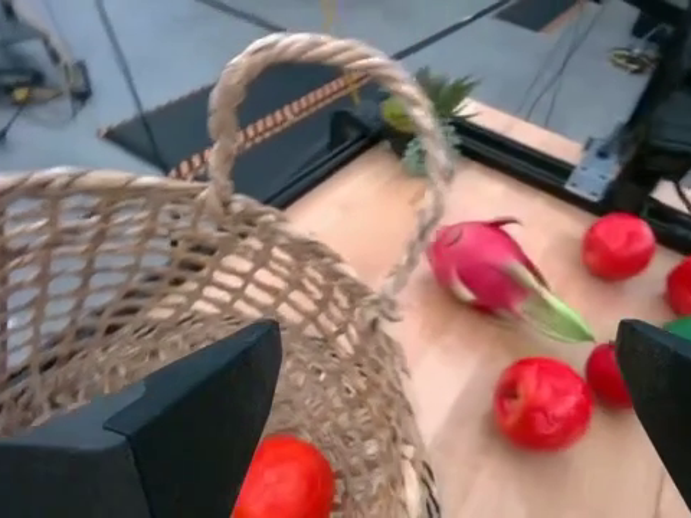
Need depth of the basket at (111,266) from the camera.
approx. 34.5 centimeters
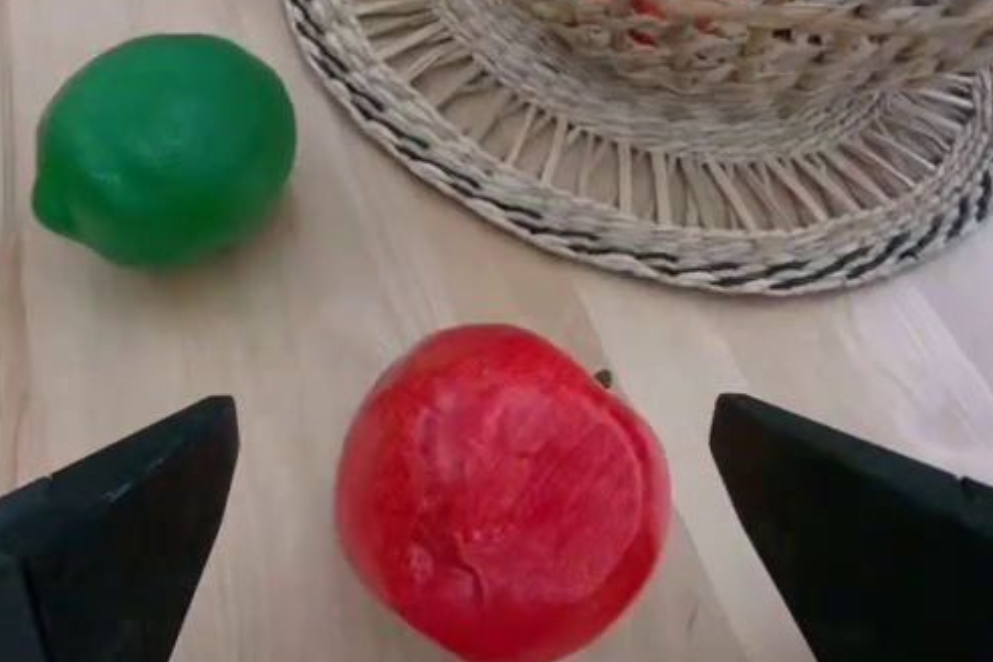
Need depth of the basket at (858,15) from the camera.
approx. 18.8 centimeters
